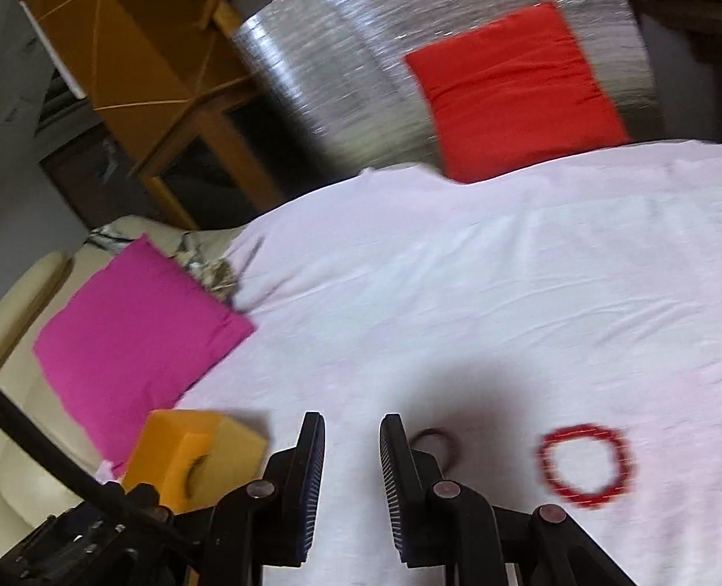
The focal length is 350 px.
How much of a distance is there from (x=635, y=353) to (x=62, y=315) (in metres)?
0.870

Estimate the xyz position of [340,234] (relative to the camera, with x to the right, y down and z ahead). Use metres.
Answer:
(-0.034, -0.099, 0.587)

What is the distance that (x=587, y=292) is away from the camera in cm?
26.6

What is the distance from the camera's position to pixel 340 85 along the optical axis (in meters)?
0.840

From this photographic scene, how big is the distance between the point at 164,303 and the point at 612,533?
67.4 centimetres

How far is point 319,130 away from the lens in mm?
960

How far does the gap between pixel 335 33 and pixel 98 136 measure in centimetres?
481.1

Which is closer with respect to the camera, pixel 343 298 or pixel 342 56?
pixel 343 298

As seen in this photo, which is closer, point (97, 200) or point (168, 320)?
point (168, 320)

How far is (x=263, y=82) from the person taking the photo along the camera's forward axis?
2.868ft

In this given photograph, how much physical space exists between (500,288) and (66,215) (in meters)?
4.819

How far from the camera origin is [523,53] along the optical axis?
55.6 centimetres

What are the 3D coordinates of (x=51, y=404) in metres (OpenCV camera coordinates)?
(-0.655, 0.213, 0.495)

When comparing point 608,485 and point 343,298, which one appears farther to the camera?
point 343,298

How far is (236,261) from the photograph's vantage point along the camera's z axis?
666 millimetres

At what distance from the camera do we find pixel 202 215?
3.371 ft

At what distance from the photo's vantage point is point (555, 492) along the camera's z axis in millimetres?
165

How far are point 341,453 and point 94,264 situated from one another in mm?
932

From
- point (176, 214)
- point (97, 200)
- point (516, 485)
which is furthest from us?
point (97, 200)

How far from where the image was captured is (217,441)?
27.4 centimetres

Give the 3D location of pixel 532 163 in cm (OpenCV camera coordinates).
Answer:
(32.3, -25.2, 57.6)

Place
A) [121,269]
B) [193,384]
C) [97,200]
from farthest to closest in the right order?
1. [97,200]
2. [121,269]
3. [193,384]
